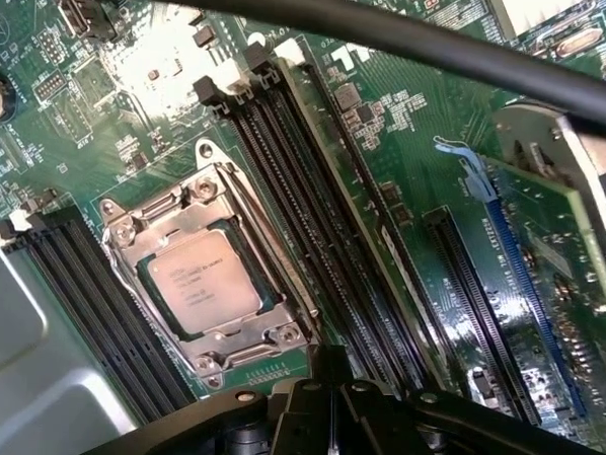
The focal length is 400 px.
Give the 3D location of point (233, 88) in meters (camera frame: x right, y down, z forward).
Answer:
(-0.023, -0.046, 0.131)

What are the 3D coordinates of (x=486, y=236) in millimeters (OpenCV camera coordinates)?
(65, 3, 142)

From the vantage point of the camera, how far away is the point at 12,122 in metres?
0.174

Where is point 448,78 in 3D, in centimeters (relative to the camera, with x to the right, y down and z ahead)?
(4.7, -4.8, 13.0)

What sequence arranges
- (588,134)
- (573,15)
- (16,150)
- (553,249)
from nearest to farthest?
1. (588,134)
2. (553,249)
3. (573,15)
4. (16,150)

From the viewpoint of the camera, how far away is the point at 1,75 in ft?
0.546

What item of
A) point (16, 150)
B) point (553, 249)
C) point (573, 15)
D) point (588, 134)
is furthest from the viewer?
point (16, 150)

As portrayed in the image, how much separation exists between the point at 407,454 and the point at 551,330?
8.8 cm

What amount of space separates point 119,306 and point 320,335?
3.87 inches

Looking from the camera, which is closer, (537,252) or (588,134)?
(588,134)

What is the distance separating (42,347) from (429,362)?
180 millimetres

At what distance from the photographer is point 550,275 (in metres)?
0.100

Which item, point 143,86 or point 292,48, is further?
point 143,86

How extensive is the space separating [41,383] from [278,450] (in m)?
0.163

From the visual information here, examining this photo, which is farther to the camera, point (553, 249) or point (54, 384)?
point (54, 384)

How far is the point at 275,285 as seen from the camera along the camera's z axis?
16.1 centimetres

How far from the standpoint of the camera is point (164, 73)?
0.496 ft

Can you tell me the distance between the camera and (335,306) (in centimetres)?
16.1

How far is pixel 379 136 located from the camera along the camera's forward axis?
0.140 metres

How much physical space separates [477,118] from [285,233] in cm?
7.9

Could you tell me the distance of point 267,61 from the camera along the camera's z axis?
123mm

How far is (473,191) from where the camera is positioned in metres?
0.136

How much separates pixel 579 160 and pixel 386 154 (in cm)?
7.9
